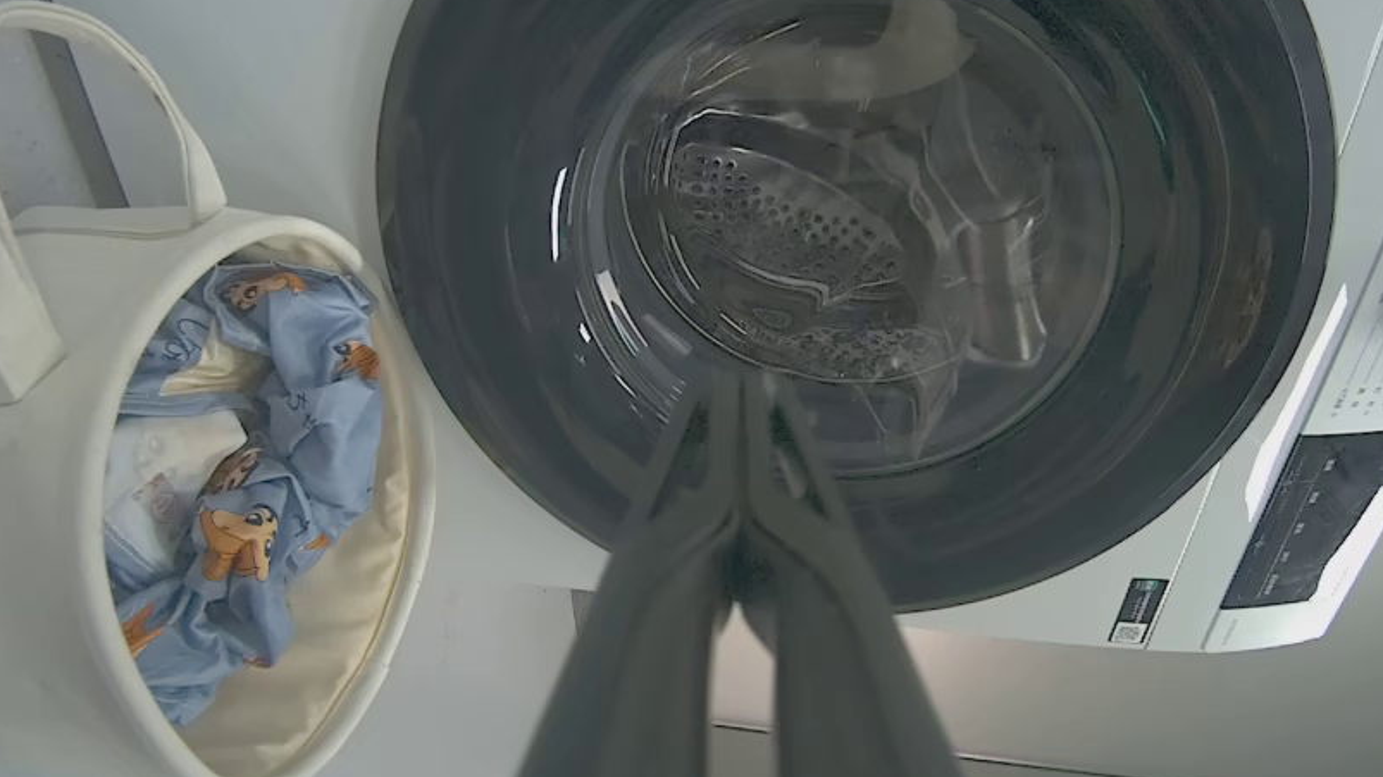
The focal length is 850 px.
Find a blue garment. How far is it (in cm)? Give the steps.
Pixel: (204, 617)
Endpoints: (232, 671), (261, 262)
Span in pixels = √((261 − 232)² + (671 − 262)²) = 410 px
True span ≈ 21.1 cm
Depth = focal length × true span / span in pixels = 850 × 21.1 / 410 = 43.7 cm
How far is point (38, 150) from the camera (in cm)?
47.8
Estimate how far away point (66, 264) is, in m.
0.361
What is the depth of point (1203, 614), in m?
0.587
